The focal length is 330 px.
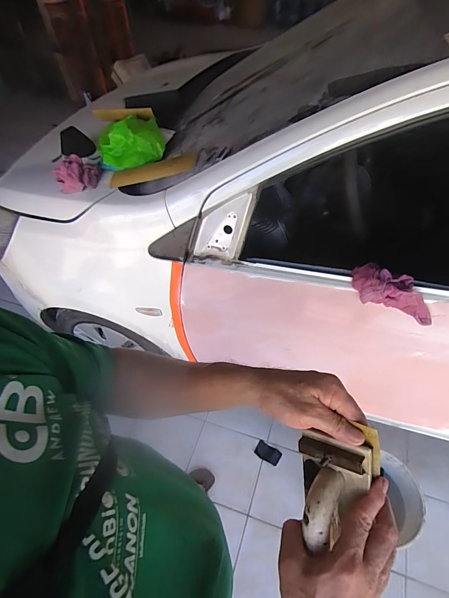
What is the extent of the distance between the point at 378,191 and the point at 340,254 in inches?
12.58

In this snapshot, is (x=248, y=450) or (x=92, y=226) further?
(x=248, y=450)

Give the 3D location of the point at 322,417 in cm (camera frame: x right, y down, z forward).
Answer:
(10.5, 12.7, 34.1)

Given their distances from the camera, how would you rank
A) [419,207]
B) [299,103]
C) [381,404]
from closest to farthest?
1. [299,103]
2. [381,404]
3. [419,207]

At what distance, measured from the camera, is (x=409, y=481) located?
1.075 metres

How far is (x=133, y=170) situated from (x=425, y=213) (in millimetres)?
1233

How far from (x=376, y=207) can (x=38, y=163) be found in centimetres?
143.6

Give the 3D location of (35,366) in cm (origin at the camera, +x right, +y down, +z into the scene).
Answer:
(-15.4, 5.6, 26.7)

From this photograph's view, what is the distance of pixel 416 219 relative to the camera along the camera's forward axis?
1.464m

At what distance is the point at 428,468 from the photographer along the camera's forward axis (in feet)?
4.522

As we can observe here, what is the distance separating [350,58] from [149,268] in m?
0.885

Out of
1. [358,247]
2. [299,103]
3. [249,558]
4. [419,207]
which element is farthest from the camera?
[358,247]

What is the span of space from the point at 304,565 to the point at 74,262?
1.061m

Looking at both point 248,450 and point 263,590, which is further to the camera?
point 248,450

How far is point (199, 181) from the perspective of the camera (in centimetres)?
80.3

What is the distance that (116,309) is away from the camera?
1150mm

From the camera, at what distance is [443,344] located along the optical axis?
30.71 inches

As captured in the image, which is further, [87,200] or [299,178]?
[299,178]

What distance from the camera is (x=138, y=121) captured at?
117.8 centimetres

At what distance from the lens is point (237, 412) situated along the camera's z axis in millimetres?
1562

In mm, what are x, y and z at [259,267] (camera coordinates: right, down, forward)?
(93, -83, 863)

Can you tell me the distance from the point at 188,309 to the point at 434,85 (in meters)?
0.762

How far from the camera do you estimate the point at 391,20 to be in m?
0.942
